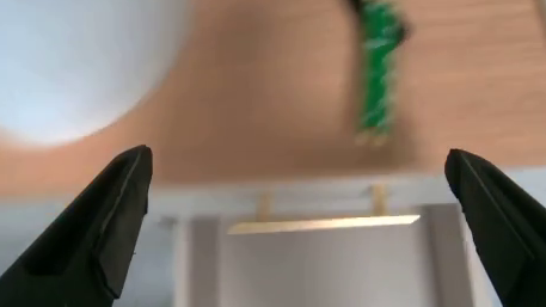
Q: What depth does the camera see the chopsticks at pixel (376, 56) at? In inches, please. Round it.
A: 9 in
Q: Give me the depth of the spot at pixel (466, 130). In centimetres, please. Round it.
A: 22 cm
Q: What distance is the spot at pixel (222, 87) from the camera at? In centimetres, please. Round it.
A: 24 cm
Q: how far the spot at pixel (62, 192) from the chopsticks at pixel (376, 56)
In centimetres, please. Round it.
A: 21 cm
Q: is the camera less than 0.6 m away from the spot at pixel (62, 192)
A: yep
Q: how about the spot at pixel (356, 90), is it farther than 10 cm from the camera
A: yep
